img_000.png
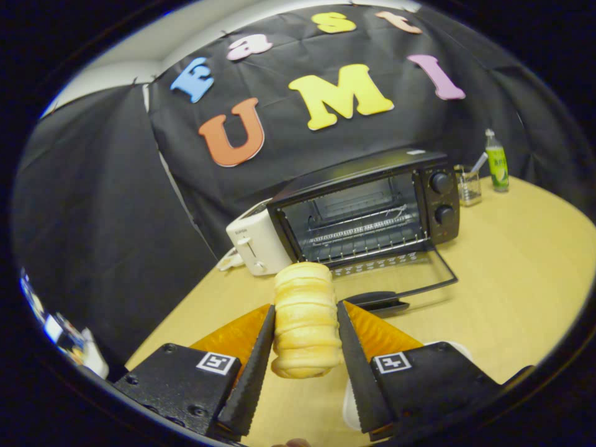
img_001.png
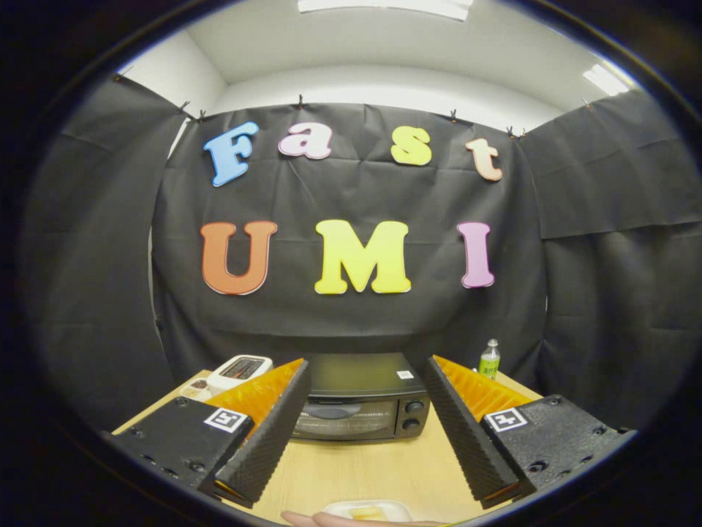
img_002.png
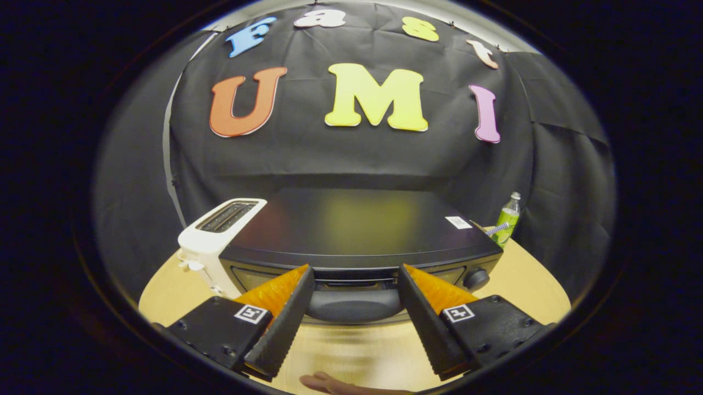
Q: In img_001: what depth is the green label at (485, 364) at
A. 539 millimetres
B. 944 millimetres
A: A. 539 millimetres
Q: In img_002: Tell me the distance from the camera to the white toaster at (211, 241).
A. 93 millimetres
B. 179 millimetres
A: B. 179 millimetres
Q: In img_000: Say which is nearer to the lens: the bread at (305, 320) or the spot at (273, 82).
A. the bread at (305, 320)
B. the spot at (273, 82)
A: A. the bread at (305, 320)
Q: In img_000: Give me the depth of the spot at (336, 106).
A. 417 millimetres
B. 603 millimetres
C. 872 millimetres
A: B. 603 millimetres
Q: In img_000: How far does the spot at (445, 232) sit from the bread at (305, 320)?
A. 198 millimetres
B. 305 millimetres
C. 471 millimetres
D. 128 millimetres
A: B. 305 millimetres
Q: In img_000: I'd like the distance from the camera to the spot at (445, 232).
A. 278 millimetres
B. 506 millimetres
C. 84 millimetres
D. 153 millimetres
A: A. 278 millimetres
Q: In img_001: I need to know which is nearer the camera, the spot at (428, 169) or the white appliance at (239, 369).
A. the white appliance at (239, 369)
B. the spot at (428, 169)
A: A. the white appliance at (239, 369)
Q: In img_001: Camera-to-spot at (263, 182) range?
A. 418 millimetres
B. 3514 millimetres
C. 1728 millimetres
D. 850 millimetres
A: D. 850 millimetres
